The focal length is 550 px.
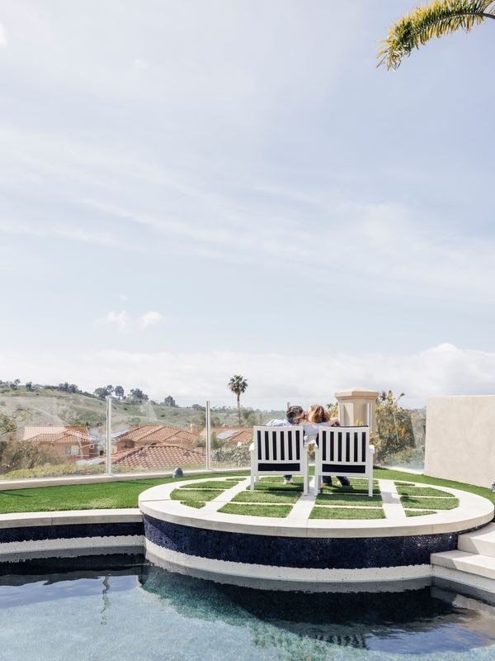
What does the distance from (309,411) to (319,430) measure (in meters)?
1.84

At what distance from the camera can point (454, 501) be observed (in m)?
7.35

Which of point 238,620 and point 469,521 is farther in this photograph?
point 469,521

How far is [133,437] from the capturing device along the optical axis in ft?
39.1

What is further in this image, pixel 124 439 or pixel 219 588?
pixel 124 439

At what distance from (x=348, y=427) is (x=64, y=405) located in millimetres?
6176

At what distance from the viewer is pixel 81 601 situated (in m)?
5.58

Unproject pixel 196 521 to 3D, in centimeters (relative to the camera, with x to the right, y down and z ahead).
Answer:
(-57, 214, 620)

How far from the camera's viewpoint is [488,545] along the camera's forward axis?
231 inches

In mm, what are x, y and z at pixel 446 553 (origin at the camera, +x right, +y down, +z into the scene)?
(2162, 2412, 6012)

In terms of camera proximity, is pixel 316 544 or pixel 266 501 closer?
pixel 316 544

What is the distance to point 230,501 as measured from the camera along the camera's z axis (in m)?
7.35

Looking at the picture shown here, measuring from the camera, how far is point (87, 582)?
6.24m

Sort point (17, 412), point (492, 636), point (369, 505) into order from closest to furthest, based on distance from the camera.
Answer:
point (492, 636) → point (369, 505) → point (17, 412)

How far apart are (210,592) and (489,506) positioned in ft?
12.3

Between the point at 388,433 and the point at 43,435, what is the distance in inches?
310

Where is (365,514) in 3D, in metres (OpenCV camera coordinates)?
(1.37, 2.15, 6.48)

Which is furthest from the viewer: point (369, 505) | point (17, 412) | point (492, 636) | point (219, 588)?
point (17, 412)

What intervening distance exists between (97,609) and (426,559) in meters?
3.45

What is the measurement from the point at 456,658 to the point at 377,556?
168 cm

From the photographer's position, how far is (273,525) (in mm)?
5898

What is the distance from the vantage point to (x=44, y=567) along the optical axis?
22.2 ft

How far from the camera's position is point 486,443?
10.7 m
